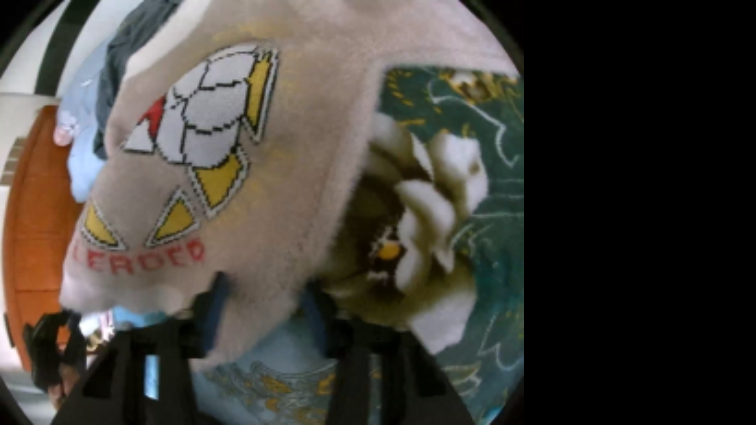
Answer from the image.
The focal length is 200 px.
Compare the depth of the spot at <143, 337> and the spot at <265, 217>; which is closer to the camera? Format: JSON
{"result": "spot at <143, 337>"}
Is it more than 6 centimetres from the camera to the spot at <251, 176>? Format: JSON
{"result": true}
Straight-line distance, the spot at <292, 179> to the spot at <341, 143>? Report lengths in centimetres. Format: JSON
{"result_cm": 3.9}
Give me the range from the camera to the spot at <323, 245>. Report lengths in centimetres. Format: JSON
{"result_cm": 11.3}
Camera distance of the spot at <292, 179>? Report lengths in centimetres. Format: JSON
{"result_cm": 11.5}
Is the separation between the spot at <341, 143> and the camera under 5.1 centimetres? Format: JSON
{"result": false}
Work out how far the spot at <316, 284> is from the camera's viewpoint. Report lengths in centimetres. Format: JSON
{"result_cm": 10.1}
